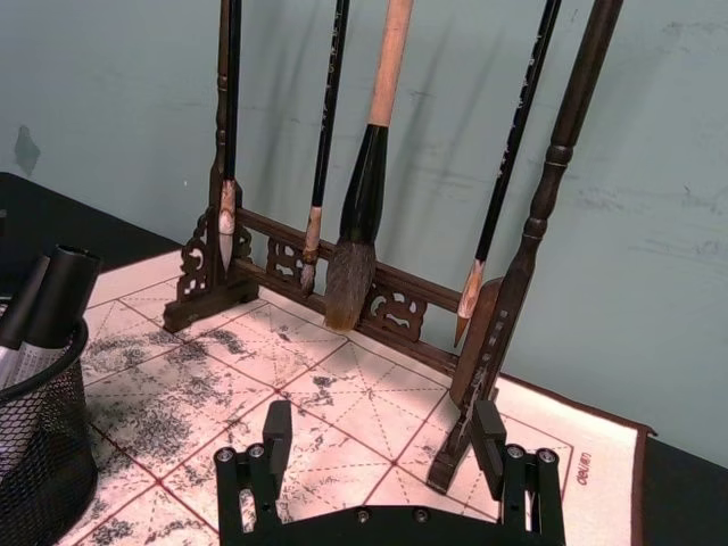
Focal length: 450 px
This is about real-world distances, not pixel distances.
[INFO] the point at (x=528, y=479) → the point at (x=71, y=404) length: 8.0 inches
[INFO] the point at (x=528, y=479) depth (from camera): 5.5 inches
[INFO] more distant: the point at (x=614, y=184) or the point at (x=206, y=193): the point at (x=206, y=193)
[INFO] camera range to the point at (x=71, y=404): 8.2 inches
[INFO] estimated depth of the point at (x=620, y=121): 12.6 inches
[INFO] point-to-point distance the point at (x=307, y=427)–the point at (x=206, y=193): 12.8 inches
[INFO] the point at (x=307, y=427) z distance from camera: 12.2 inches
